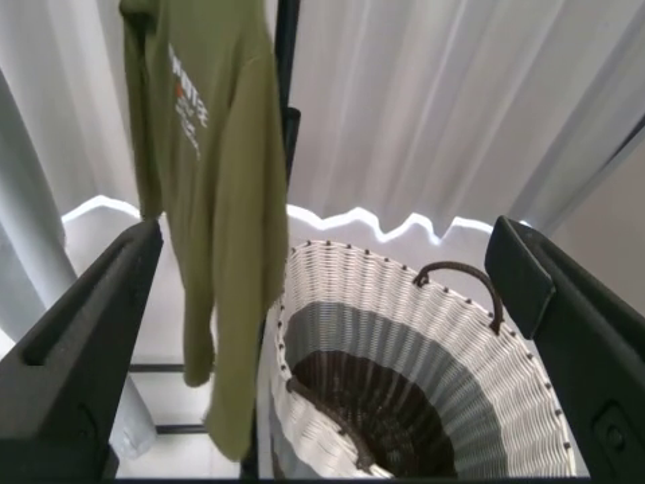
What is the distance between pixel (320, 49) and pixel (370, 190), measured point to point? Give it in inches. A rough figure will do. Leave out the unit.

19

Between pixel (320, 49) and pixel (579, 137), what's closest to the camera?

pixel (320, 49)

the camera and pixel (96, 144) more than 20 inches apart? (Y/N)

Y

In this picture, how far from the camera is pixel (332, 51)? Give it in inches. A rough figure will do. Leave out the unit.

41

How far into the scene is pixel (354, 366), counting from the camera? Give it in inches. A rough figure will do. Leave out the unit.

36

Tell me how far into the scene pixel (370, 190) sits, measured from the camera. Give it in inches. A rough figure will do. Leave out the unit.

54

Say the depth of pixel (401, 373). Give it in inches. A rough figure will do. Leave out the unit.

35

